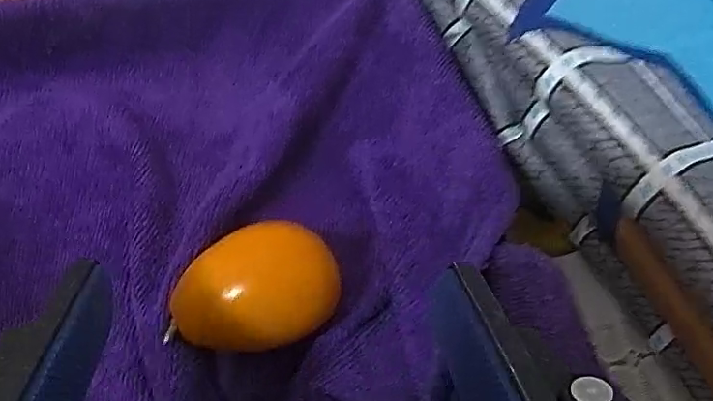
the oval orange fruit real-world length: 4 cm.
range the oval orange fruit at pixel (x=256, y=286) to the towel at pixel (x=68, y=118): 11 cm.
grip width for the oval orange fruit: 3 cm.
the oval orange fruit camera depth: 13 cm.
